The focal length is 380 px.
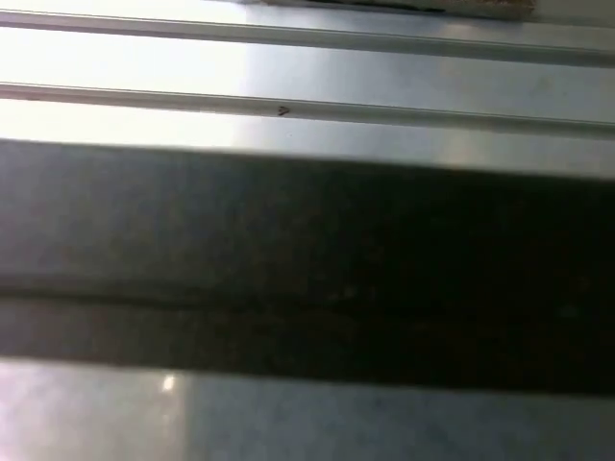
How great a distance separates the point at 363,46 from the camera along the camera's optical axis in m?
0.204

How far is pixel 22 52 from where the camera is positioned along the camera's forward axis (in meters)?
0.199

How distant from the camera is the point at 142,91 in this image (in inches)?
7.79

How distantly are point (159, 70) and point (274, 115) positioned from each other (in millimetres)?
65

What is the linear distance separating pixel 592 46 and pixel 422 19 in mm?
93

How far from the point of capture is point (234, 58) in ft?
0.657

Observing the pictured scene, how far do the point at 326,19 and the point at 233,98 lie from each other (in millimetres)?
66

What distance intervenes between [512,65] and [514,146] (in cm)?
4.5

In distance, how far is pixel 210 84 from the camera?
0.652 ft

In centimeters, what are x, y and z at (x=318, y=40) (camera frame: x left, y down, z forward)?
(-0.7, -10.4, 20.4)

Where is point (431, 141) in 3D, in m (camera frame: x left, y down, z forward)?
(-0.065, -0.048, 0.196)

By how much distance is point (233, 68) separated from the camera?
200mm

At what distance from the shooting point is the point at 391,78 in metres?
0.200

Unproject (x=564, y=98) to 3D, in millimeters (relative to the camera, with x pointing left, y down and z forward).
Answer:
(-137, -72, 200)

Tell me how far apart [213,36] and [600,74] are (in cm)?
20.8

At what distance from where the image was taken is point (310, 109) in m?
0.203

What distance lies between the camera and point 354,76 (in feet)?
0.657
